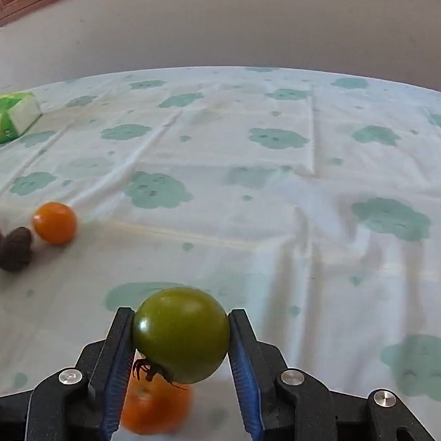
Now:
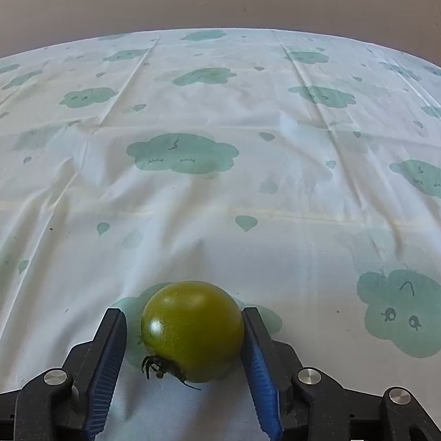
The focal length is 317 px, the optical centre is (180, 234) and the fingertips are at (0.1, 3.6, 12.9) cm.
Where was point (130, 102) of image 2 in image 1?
[326, 153]
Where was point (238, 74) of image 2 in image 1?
[402, 137]
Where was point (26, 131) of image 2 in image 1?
[235, 166]
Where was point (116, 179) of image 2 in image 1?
[355, 236]
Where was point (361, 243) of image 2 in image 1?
out of view
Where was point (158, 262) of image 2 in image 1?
[408, 317]
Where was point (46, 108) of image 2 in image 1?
[235, 142]
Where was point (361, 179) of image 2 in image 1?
out of view
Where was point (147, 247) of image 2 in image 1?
[395, 302]
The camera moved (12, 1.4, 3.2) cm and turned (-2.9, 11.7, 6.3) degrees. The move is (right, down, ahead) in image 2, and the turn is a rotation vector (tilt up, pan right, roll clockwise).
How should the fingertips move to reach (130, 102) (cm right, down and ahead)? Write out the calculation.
Match in image 1: (326, 153)
Lens distortion: too large to triangulate
Estimated depth ≈ 26.8 cm
Right of the camera ≈ -4.5 cm
Down from the camera ≈ -12.1 cm
Offset = (right, down, depth) - fingertips = (-4.5, -12.1, 26.8) - (0.1, 3.6, 12.9) = (-4.6, -15.7, 13.9) cm
Would closing now pinch that exact spot? no
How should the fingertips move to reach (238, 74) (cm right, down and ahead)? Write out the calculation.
Match in image 1: (402, 137)
Lens distortion: too large to triangulate
Estimated depth ≈ 29.4 cm
Right of the camera ≈ 6.0 cm
Down from the camera ≈ -16.6 cm
Offset = (right, down, depth) - fingertips = (6.0, -16.6, 29.4) - (0.1, 3.6, 12.9) = (5.9, -20.2, 16.5) cm
Would closing now pinch that exact spot? no
